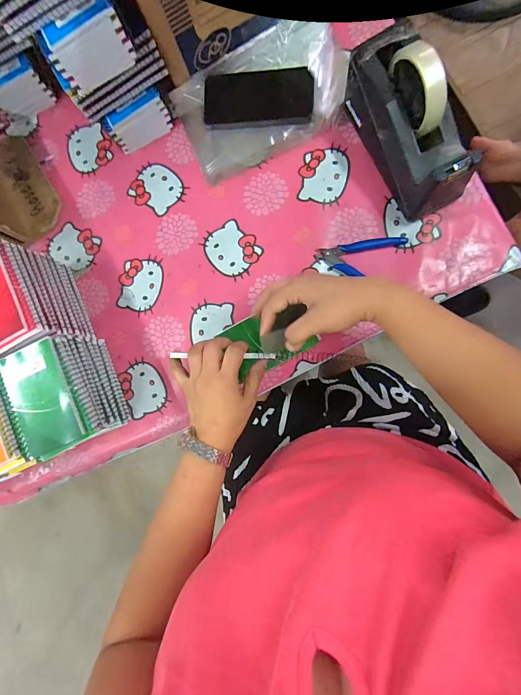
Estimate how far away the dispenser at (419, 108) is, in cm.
40.7
